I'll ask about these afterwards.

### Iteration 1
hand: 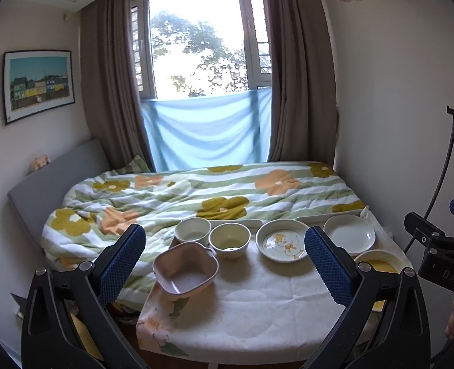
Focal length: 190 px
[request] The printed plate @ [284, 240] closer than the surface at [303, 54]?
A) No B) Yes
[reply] B) Yes
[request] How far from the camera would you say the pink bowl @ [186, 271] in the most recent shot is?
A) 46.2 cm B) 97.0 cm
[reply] A) 46.2 cm
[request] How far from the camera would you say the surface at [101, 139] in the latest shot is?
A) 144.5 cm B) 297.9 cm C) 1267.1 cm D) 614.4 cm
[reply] A) 144.5 cm

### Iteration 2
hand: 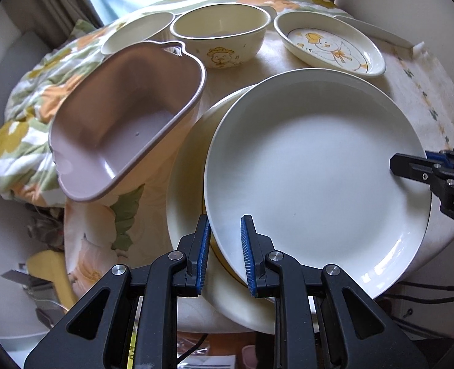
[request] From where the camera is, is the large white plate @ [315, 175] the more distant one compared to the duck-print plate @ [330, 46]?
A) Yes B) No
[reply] B) No
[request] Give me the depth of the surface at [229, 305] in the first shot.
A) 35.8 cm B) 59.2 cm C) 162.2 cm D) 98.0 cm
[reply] A) 35.8 cm
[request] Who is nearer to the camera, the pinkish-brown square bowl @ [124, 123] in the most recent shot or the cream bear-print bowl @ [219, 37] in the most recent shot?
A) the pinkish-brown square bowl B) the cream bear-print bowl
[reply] B) the cream bear-print bowl
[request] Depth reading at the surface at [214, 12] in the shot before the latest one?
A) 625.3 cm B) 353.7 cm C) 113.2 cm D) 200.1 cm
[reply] C) 113.2 cm
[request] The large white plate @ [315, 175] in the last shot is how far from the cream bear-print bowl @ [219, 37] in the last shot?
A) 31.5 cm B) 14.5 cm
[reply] B) 14.5 cm
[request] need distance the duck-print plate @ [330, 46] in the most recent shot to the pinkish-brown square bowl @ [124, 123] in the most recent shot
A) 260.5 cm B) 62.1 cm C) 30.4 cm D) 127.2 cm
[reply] C) 30.4 cm
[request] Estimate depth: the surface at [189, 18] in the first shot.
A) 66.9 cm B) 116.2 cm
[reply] B) 116.2 cm
